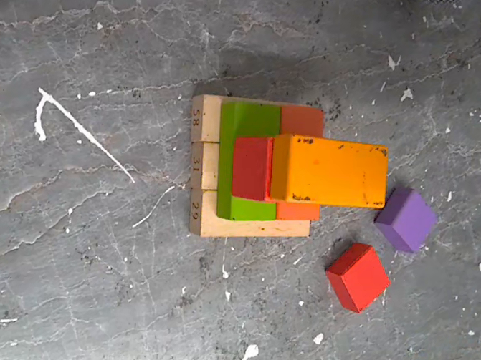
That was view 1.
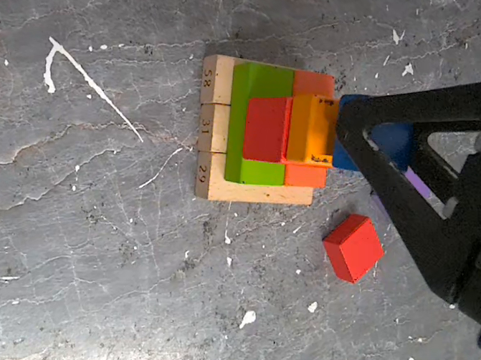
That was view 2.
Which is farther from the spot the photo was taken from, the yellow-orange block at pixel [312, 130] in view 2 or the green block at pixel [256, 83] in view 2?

green block

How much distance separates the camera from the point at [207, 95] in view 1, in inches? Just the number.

11

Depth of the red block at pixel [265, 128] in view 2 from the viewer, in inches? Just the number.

10

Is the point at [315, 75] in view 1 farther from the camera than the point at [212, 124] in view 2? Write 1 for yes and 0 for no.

1

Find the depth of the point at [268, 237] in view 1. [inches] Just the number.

12

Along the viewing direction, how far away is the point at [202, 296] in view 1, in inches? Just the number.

11

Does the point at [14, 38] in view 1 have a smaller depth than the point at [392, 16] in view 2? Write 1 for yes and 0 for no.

1

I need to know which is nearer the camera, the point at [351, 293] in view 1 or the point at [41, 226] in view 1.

point at [41, 226] in view 1

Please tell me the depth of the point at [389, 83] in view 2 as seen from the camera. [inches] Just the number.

14

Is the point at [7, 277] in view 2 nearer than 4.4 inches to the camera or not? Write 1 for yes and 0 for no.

0

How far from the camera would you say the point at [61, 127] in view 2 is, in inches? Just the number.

9

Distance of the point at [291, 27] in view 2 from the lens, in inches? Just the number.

12

